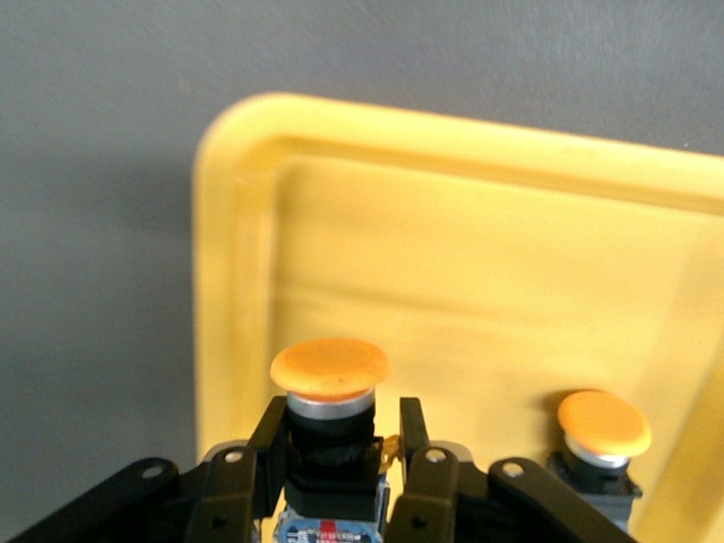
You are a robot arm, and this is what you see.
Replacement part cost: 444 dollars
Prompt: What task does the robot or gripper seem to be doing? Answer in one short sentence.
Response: It seems to be picking up or placing a push button at a yellow tray.

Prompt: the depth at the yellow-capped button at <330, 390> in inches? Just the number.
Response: 5.0

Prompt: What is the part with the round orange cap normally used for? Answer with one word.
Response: Pressing

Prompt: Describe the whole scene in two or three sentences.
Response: A shallow yellow tray with rounded corners sits on a plain grey surface. Two push-button switches with orange mushroom-shaped caps are near the bottom of the view, one between black gripper fingers and the other off to the right.

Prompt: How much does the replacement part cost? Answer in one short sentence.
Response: The replacement part costs 444 dollars.

